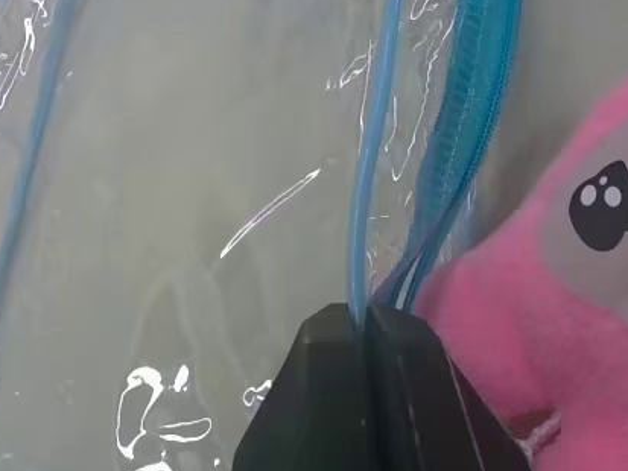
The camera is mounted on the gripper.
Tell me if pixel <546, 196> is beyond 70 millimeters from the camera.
yes

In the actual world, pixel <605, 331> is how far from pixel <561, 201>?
about 25 millimeters

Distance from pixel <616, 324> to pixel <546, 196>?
about 28 millimeters

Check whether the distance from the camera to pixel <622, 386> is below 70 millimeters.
no

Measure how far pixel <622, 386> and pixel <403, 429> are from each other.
about 48 millimeters

